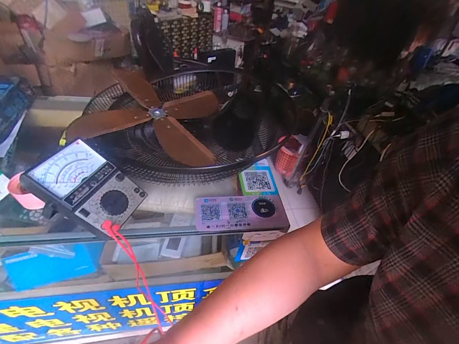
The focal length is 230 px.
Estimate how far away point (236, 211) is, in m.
0.48
